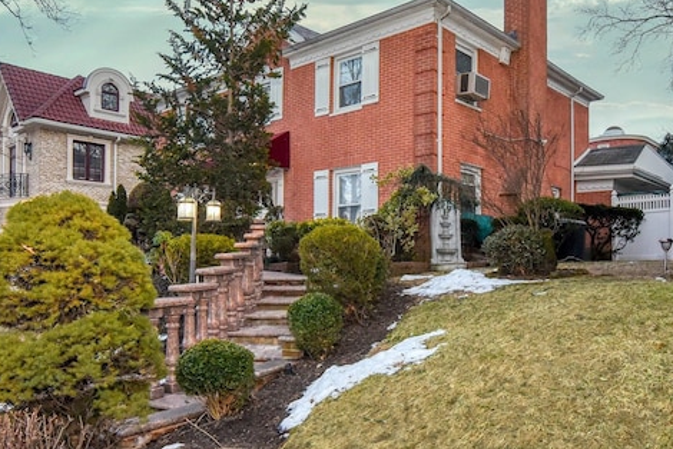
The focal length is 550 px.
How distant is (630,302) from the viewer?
17.2 feet

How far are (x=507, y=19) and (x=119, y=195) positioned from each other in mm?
12446

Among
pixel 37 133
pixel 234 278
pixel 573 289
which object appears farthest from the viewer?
pixel 37 133

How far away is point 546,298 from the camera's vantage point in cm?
617

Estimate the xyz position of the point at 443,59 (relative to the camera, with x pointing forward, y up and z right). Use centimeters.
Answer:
(1324, 403, 260)

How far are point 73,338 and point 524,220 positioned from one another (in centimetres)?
945

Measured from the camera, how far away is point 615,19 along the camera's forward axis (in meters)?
15.7

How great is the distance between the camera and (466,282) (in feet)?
27.0

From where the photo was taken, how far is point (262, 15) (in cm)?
1302

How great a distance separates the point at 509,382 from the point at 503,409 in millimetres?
405

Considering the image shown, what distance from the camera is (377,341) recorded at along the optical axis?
6582 millimetres

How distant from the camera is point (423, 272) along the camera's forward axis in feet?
34.4

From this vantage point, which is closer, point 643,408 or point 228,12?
point 643,408

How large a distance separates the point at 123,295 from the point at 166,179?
8.54m

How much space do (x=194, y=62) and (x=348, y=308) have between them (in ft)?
26.9

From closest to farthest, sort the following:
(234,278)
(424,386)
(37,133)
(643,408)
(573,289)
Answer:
(643,408)
(424,386)
(573,289)
(234,278)
(37,133)

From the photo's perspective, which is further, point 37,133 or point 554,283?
point 37,133

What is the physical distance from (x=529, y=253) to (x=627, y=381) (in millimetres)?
5207

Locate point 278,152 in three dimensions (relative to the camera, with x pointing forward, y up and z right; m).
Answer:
(16.24, 2.12, -1.68)

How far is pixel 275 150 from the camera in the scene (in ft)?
53.1

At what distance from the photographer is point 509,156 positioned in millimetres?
12214

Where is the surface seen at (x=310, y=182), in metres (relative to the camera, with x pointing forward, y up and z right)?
(15.76, 1.21, -0.74)

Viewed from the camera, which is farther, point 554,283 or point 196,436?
point 554,283
